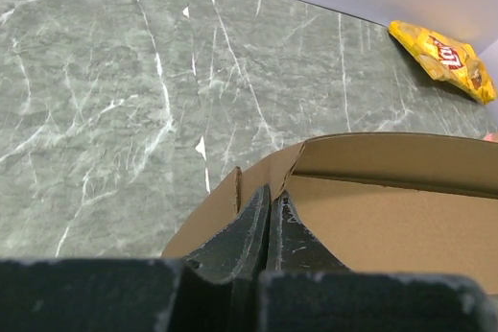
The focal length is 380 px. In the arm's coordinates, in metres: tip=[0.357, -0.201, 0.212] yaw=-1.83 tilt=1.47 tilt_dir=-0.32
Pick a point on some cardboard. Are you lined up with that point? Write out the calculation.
Cardboard: at (474, 223)
Where the gripper would land if lowered straight down: (273, 197)
Error right in the picture ≈ 0.151 m
Error up in the picture ≈ 0.027 m, ignoring height (the point only appears below the landing spot because of the viewpoint)
Picture right, in the arm's axes = (cos(yaw), sin(yaw)) = (cos(-1.83), sin(-1.83)) = (-0.256, -0.967)
Picture up, in the arm's axes = (-sin(yaw), cos(yaw)) = (0.967, -0.256)
Move = error right * picture right + error up * picture up = 0.151 * (-0.256, -0.967) + 0.027 * (0.967, -0.256) = (-0.013, -0.153) m
Goal = tip + move = (0.357, -0.201) + (-0.013, -0.153) = (0.344, -0.354) m
Length of the move = sqrt((-0.013)^2 + (-0.153)^2) = 0.154 m
Lined up (within 0.02 m)? 0.154 >= 0.02, so no
